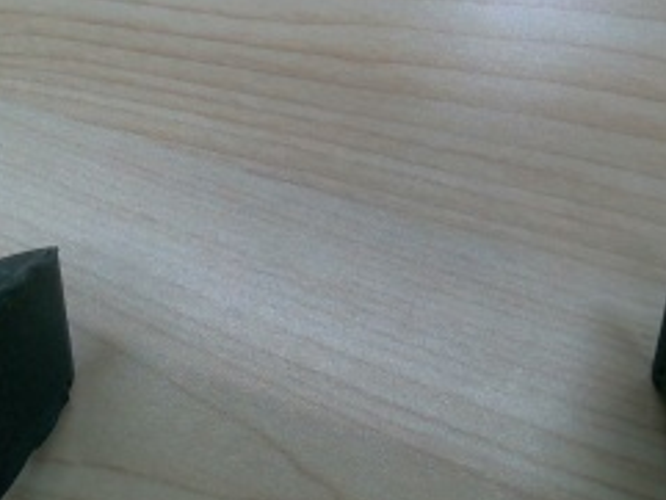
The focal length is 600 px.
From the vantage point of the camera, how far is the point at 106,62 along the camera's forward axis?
0.404 ft

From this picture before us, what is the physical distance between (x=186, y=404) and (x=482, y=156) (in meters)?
0.070

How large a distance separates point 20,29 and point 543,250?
117mm

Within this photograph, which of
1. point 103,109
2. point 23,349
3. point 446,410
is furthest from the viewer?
point 103,109

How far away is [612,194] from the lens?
113 mm

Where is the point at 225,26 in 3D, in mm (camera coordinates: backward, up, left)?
(-128, 49, 23)

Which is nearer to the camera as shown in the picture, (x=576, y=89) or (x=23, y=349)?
(x=23, y=349)

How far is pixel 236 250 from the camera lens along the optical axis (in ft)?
0.348

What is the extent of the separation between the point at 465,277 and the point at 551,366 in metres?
0.020

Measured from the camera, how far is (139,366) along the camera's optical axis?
0.097 metres

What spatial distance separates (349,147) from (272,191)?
1.8 centimetres

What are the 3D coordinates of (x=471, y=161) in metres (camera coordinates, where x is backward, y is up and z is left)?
(-0.115, 0.017, -0.026)

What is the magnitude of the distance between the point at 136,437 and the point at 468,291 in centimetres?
5.9

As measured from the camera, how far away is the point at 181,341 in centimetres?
9.9

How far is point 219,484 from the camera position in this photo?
9.0 cm

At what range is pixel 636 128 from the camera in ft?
0.393

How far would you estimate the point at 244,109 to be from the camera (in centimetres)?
11.9

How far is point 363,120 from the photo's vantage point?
4.67 inches

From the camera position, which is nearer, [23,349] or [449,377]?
[23,349]

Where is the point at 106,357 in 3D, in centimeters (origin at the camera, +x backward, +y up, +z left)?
(-9.7, -1.8, 3.7)

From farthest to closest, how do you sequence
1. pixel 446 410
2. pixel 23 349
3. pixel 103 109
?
pixel 103 109
pixel 446 410
pixel 23 349

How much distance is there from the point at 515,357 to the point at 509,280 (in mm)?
14

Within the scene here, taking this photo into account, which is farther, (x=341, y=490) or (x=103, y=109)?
(x=103, y=109)
